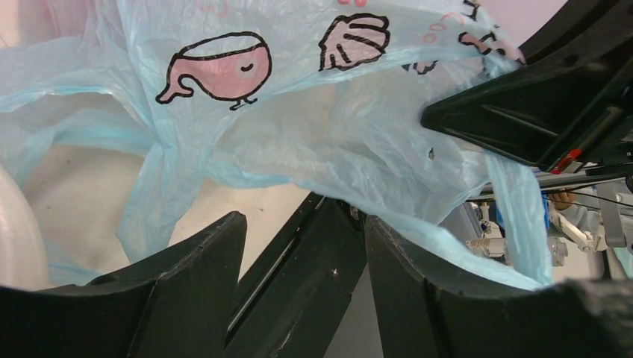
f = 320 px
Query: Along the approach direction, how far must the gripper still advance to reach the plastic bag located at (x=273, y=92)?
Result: 3.2 in from the fingertips.
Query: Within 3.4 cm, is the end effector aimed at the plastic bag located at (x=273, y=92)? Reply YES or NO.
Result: YES
